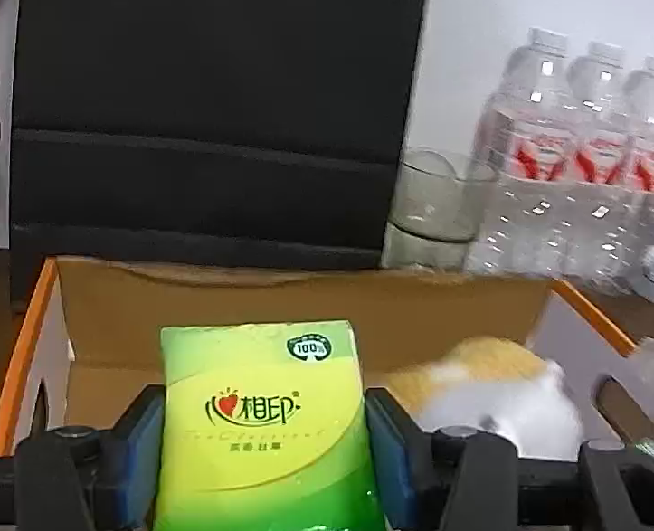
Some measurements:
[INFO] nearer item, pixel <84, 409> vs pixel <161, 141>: pixel <84, 409>
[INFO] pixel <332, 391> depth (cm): 14
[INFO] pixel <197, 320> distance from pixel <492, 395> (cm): 19
